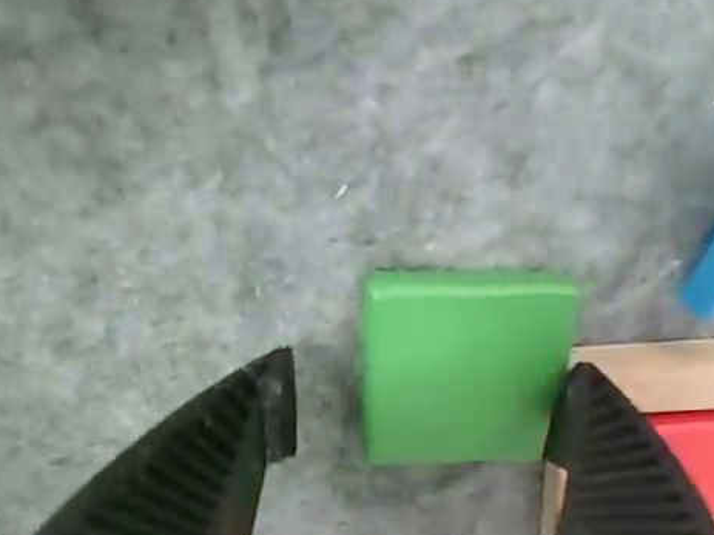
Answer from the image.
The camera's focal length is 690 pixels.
Does the surface at (599,458) appear closer to the camera than the surface at (110,261) in this picture?
yes
Which sits in front relative to the camera, the surface at (572,532) or the surface at (526,99)? Use a full sentence.
Of the surface at (572,532) and the surface at (526,99), the lower depth value goes to the surface at (572,532).
What's the camera's distance to the surface at (295,215) in centimetres? Use a full sentence.
The camera is separated from the surface at (295,215) by 12 cm.
